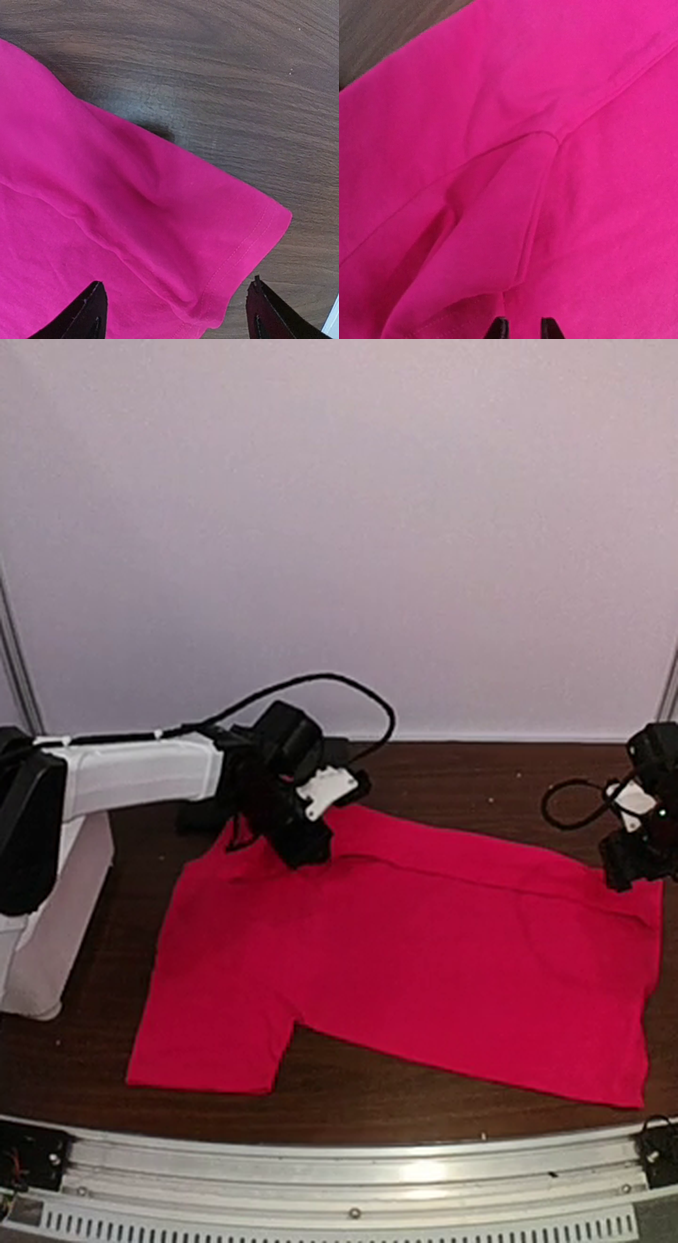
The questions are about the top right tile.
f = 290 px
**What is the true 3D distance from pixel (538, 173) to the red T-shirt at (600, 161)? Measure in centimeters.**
Around 3.0 cm

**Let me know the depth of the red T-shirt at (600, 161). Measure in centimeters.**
Around 13.1 cm

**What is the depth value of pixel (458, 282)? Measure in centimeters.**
Around 11.5 cm

